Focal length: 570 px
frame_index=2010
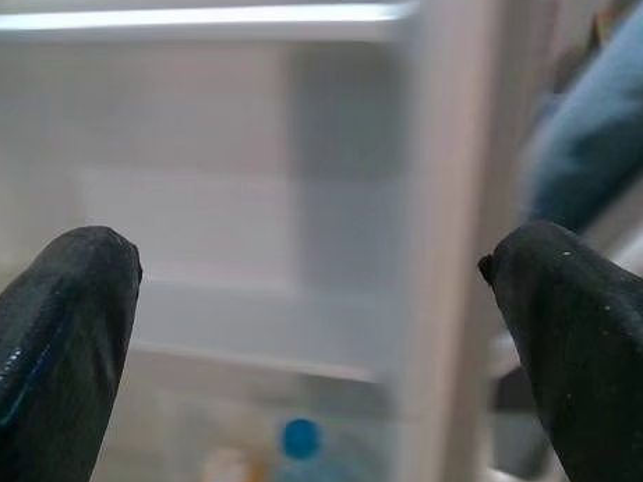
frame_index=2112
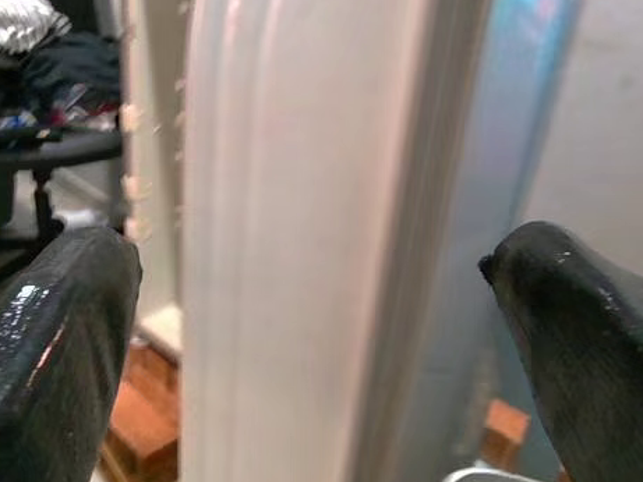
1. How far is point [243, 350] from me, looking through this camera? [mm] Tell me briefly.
Roughly 265 millimeters.
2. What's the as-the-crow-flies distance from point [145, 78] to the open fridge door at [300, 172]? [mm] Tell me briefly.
Somewhere around 756 millimeters.
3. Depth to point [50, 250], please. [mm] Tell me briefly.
Roughly 84 millimeters.
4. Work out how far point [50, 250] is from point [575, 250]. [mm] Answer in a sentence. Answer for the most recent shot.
They're about 79 millimeters apart.
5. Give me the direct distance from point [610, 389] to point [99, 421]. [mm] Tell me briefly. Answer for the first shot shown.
About 68 millimeters apart.
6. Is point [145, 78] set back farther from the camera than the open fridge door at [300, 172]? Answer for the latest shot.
Yep
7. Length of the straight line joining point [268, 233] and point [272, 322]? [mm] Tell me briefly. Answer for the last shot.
Roughly 42 millimeters.
